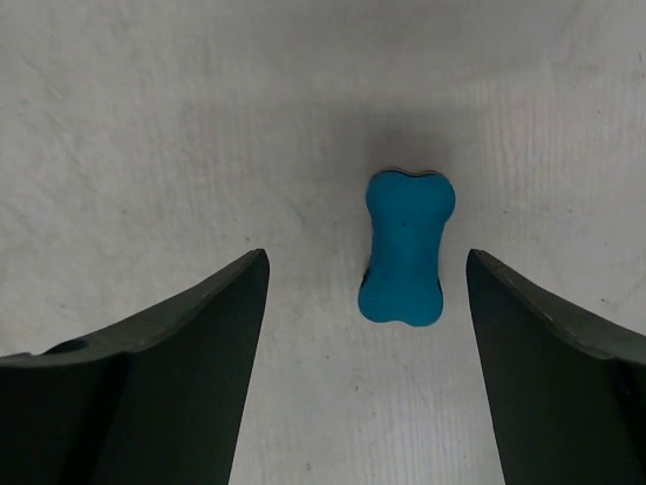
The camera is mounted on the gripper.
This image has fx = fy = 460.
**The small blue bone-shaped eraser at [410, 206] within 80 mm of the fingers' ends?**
Yes

